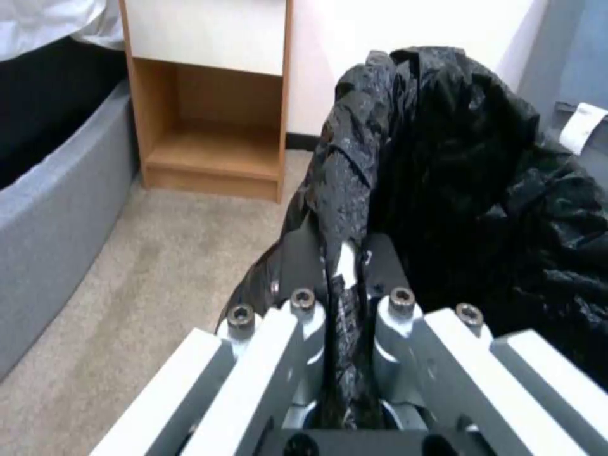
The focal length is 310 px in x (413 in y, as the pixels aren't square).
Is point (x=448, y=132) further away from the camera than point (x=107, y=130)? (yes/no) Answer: No.
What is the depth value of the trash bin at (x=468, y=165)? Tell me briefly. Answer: It's 19.3cm away.
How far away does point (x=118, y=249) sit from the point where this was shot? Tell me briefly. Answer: Roughly 70.4cm from the viewpoint.
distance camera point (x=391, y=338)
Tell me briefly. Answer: I'd estimate 8.5cm.
